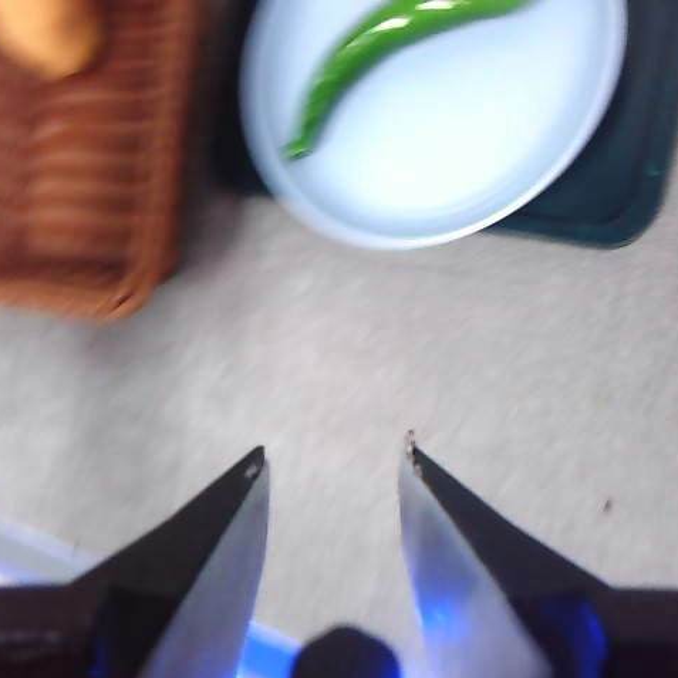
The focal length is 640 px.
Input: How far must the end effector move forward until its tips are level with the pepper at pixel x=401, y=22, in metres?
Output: about 0.271 metres
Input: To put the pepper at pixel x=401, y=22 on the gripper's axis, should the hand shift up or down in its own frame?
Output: up
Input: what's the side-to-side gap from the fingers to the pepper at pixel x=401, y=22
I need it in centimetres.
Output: right 3.4 centimetres
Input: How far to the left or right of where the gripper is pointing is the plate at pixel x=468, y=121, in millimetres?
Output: right 71 millimetres
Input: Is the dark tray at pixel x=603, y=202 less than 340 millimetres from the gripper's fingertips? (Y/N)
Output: Y
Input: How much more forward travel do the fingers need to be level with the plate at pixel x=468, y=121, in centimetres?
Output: about 26.1 centimetres
